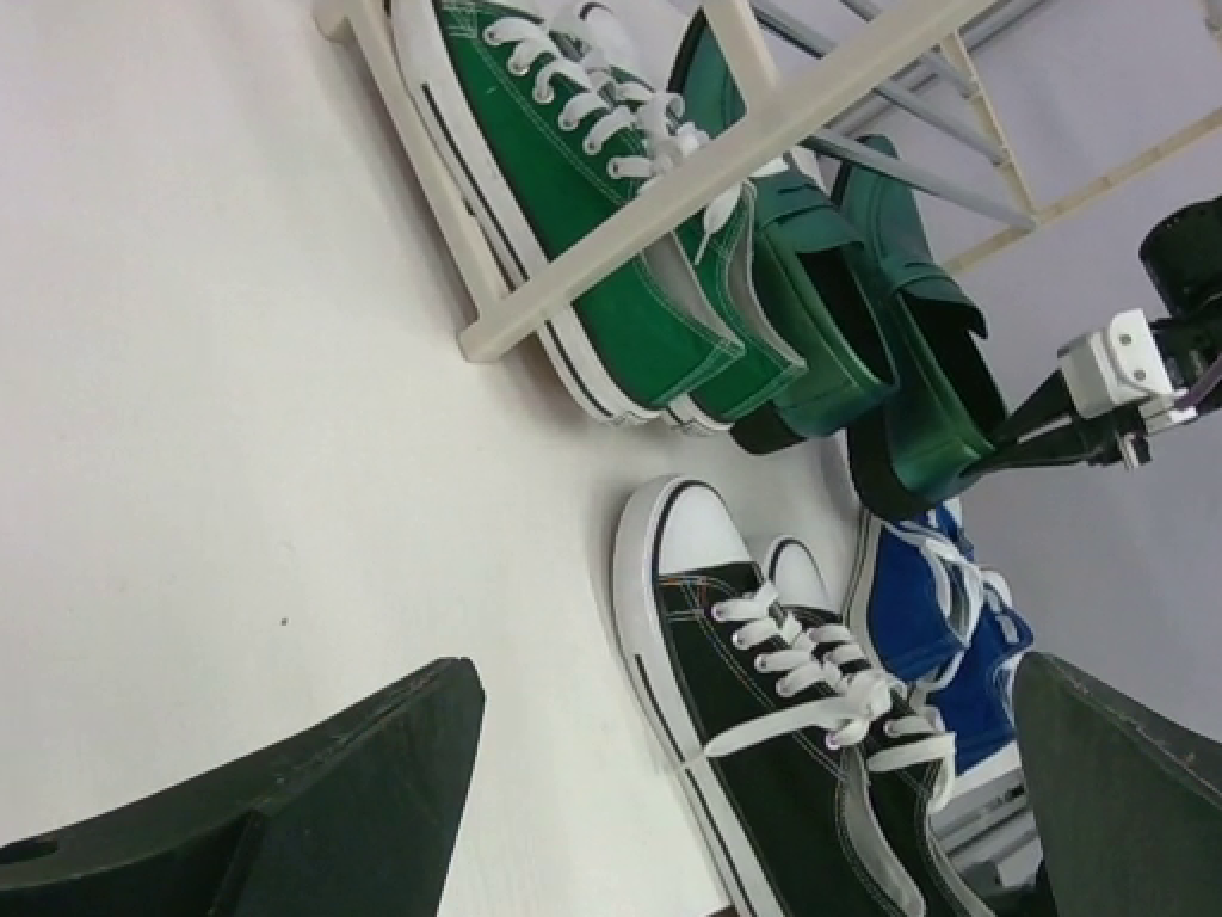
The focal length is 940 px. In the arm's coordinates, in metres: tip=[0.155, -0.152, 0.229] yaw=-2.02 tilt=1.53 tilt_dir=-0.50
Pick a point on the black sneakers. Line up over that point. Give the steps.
Black sneakers: at (772, 727)
Spot straight below the gripper: (151, 913)
Gap right in the picture ≈ 0.219 m
Gap up in the picture ≈ 0.127 m
Picture right, in the arm's axes = (cos(yaw), sin(yaw)) = (cos(-2.02), sin(-2.02)) = (-0.434, -0.901)
Picture up, in the arm's axes = (-sin(yaw), cos(yaw)) = (0.901, -0.434)
Move = gap right × picture right + gap up × picture up = 0.219 × (-0.434, -0.901) + 0.127 × (0.901, -0.434) = (0.019, -0.252) m
Goal = tip + move = (0.155, -0.152) + (0.019, -0.252) = (0.174, -0.404) m
Length of the move = √(0.019² + (-0.252)²) = 0.253 m
Lined up already (within 0.02 m)? 0.253 ≥ 0.02, so no
